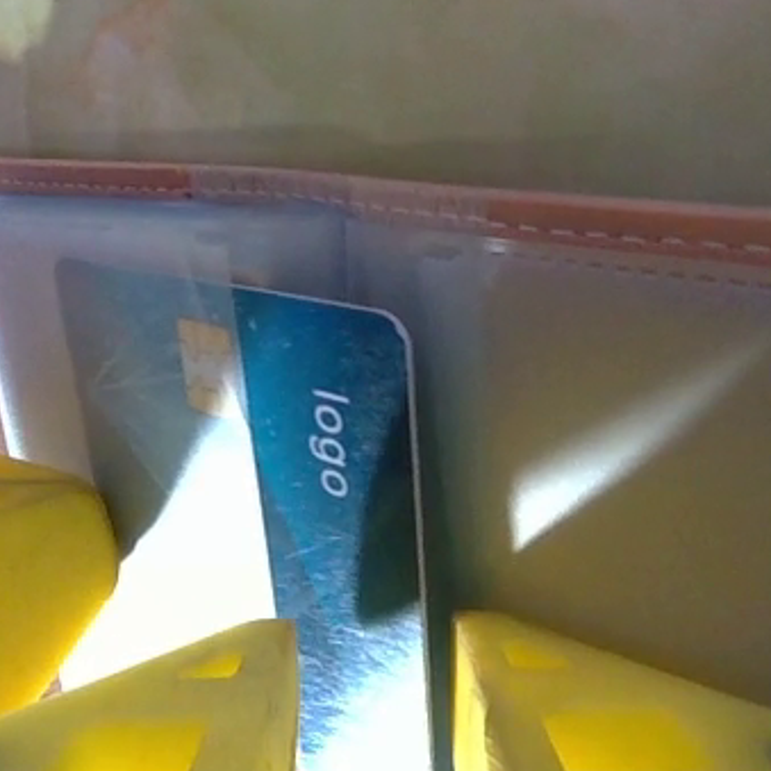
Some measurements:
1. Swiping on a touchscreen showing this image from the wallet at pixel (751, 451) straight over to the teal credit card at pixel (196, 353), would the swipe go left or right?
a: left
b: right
a
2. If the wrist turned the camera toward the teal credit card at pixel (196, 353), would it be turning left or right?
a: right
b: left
b
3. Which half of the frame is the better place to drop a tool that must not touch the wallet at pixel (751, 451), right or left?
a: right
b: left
b
